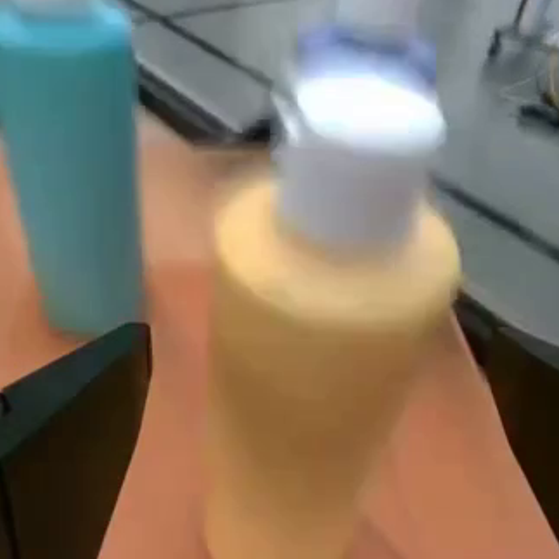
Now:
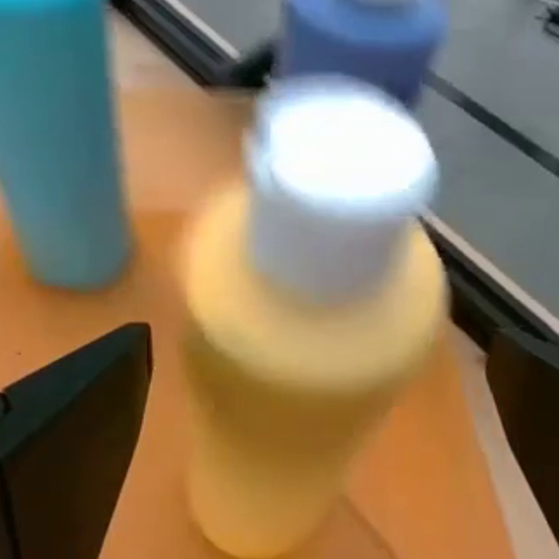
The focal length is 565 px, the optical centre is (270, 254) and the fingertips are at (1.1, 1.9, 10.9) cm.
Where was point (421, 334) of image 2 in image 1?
[437, 289]
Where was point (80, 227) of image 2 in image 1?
[101, 268]
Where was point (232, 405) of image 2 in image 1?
[261, 381]
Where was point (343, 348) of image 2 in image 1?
[372, 289]
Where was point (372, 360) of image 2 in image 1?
[396, 305]
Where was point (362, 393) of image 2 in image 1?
[392, 331]
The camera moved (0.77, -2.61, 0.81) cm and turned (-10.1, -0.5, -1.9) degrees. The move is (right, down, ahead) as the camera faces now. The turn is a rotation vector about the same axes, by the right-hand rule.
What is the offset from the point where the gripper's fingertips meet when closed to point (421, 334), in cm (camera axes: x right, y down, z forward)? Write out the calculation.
In image 1: (437, 289)
Lens distortion: small
Corrected for the turn = (437, 289) rotated by (10.1, 0.5, 1.9) degrees = (443, 195)
Disparity in y = 195 − 334 = -139 px
Pixels from centre = 195 − 254 = -59 px
Depth = (focal length × move down − pixels from centre × move ahead) ÷ disparity = (565 × (-2.61) − (-59) × 0.81) ÷ (-139) = (-1474.65 − (-47.79)) ÷ (-139) = -1426.86 ÷ (-139) = 10.3 cm
Right of the camera = (x − centre x) × depth ÷ focal length = (421 − 270) × 10.3 ÷ 565 = 2.8 cm
Down from the camera = (y − centre y) × depth ÷ focal length = (334 − 254) × 10.3 ÷ 565 = 1.5 cm
Offset = (right, down, depth) − fingertips = (2.8, 1.5, 10.3) − (1.1, 1.9, 10.9) = (1.7, -0.4, -0.6) cm
Would the fingertips close on that exact spot? yes
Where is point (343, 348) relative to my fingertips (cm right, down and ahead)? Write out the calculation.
In image 1: (372, 289)
Lens distortion: small
Corrected for the turn = (372, 289) rotated by (10.1, 0.5, 1.9) degrees = (378, 193)
Disparity in y = 193 − 348 = -155 px
Pixels from centre = 193 − 254 = -61 px
Depth = (focal length × move down − pixels from centre × move ahead) ÷ disparity = (565 × (-2.61) − (-61) × 0.81) ÷ (-155) = (-1474.65 − (-49.41)) ÷ (-155) = -1425.24 ÷ (-155) = 9.2 cm
Right of the camera = (x − centre x) × depth ÷ focal length = (343 − 270) × 9.2 ÷ 565 = 1.2 cm
Down from the camera = (y − centre y) × depth ÷ focal length = (348 − 254) × 9.2 ÷ 565 = 1.5 cm
Offset = (right, down, depth) − fingertips = (1.2, 1.5, 9.2) − (1.1, 1.9, 10.9) = (0.1, -0.4, -1.7) cm
Would the fingertips close on that exact spot? yes
